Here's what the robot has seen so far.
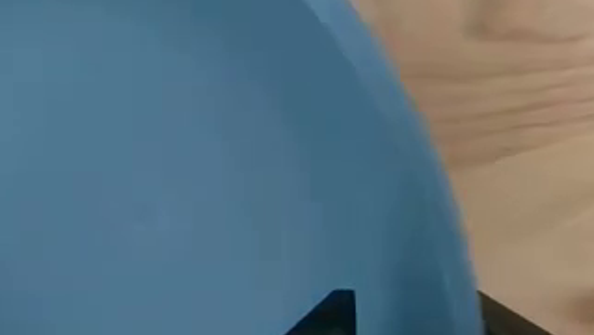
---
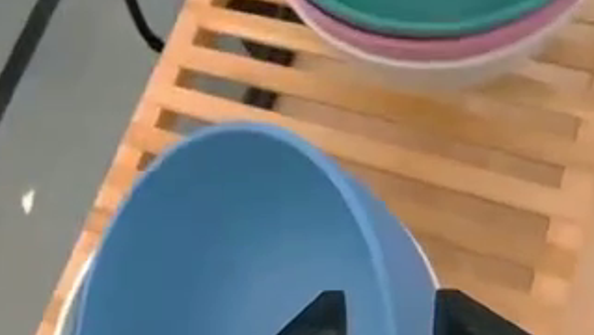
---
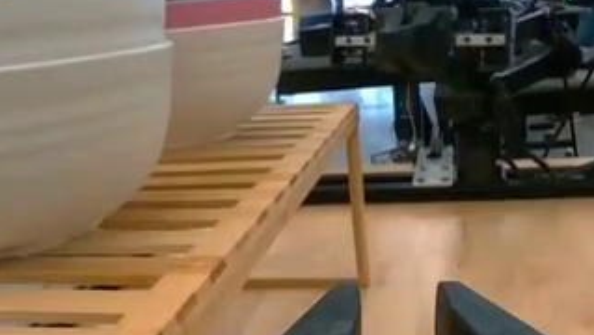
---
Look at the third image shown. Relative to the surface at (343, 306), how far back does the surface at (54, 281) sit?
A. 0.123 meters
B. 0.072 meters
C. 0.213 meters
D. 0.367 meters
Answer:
A.
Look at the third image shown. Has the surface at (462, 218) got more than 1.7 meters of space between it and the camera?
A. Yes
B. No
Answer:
B.
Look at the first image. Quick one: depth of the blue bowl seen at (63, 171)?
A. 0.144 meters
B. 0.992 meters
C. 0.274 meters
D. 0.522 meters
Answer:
A.
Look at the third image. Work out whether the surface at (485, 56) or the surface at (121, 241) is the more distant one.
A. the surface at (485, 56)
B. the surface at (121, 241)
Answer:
A.
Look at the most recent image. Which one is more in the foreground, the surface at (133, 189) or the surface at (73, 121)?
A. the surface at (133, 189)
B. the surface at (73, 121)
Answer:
B.
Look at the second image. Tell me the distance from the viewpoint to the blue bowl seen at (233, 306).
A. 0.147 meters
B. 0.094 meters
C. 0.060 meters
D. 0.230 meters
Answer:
D.
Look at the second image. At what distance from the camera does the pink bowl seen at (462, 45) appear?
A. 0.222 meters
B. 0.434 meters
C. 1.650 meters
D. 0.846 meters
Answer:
A.
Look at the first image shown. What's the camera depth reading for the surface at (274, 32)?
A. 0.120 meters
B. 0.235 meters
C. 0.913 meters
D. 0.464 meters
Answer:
A.
